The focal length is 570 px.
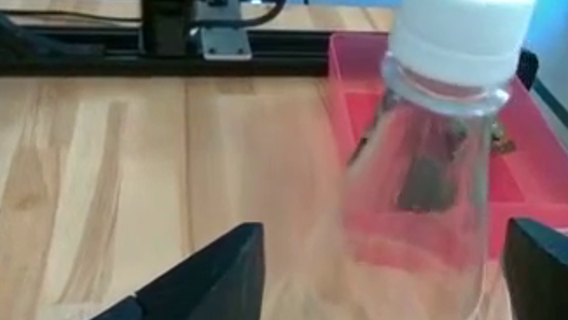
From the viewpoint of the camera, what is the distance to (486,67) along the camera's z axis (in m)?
0.12

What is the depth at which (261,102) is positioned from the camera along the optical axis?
23.39 inches

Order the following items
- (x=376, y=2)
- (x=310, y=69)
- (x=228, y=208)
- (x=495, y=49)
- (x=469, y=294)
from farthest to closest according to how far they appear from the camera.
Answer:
(x=376, y=2) > (x=310, y=69) > (x=228, y=208) > (x=469, y=294) > (x=495, y=49)

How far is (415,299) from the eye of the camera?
153mm

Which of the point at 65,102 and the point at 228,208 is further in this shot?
the point at 65,102

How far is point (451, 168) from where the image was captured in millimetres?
133

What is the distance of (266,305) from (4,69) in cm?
37.0

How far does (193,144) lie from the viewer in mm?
532

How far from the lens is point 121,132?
537mm

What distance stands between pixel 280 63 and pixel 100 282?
0.31 metres

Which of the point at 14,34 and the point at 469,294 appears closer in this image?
the point at 469,294

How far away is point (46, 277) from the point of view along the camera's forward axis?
0.41m

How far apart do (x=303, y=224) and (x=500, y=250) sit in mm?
159

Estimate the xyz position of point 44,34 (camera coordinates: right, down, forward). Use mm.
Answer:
(-248, -132, 621)

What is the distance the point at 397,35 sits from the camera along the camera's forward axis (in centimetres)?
12.7

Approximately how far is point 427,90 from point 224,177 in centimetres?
38.5

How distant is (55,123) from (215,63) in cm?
16.9

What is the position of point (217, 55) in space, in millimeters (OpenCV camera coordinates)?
(-69, -112, 615)

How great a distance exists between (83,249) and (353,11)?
0.51 metres

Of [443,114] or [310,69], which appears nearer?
[443,114]

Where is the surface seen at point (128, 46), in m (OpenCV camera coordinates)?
(-0.164, -0.122, 0.626)

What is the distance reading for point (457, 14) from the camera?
113mm

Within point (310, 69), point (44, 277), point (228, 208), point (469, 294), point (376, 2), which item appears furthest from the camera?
point (376, 2)
